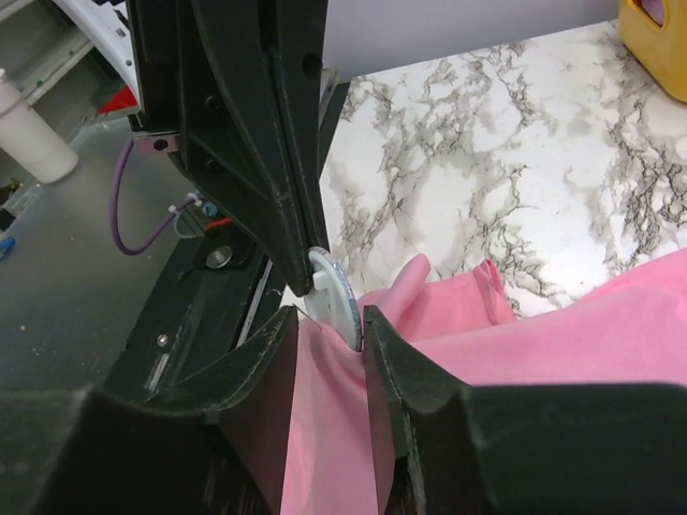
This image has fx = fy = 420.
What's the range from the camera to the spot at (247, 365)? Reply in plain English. The depth is 9.1 cm.
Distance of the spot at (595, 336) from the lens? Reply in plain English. It's 26.6 cm away.
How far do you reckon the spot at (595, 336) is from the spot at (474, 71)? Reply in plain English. About 38.6 cm apart.
